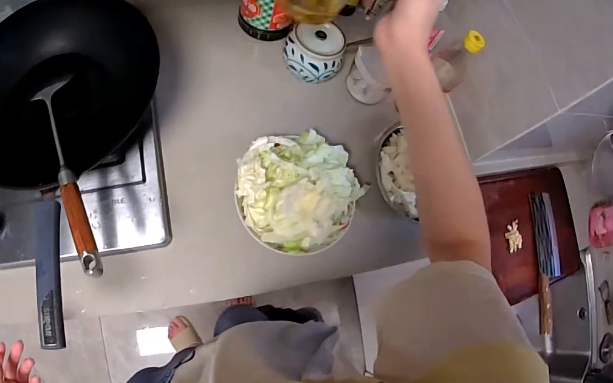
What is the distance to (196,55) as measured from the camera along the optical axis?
25.92 inches

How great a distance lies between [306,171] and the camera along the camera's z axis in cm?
53.4

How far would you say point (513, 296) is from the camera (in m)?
0.683

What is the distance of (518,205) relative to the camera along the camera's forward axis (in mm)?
741

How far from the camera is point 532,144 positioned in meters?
0.796

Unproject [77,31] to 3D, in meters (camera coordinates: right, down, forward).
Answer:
(-0.353, -0.270, 0.479)

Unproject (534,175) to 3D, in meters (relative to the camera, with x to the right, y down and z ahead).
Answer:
(0.569, -0.048, 0.793)

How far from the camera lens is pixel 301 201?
1.774 ft

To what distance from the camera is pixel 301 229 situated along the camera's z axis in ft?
1.847

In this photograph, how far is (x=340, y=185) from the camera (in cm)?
58.1

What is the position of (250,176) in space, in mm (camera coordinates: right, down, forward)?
(-79, -21, 530)

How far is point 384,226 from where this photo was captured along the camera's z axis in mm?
707
